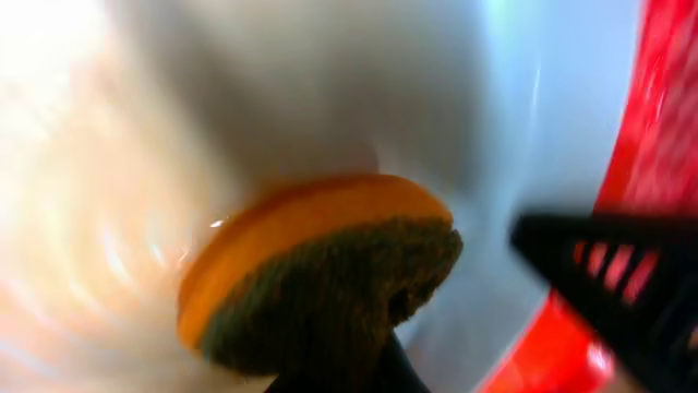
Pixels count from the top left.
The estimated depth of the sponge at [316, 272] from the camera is 6.9 cm.
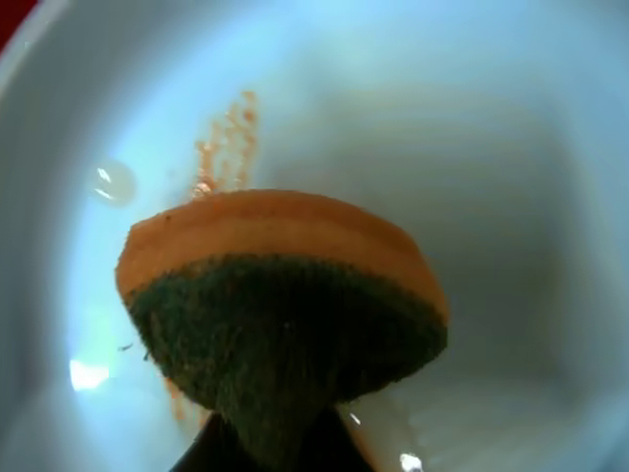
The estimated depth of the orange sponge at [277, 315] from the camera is 6.9 cm.
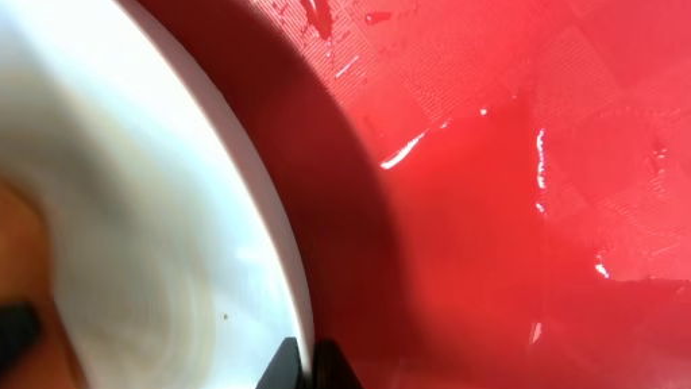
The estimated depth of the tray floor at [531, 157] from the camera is 7.6 cm.
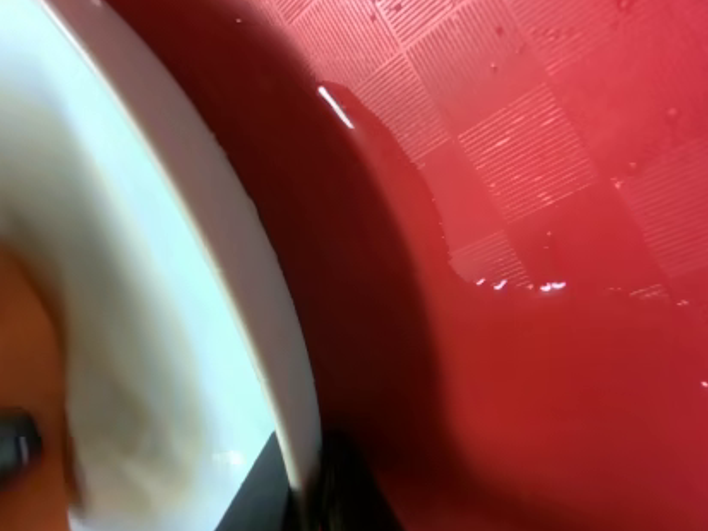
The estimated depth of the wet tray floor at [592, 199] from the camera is 6.3 cm.
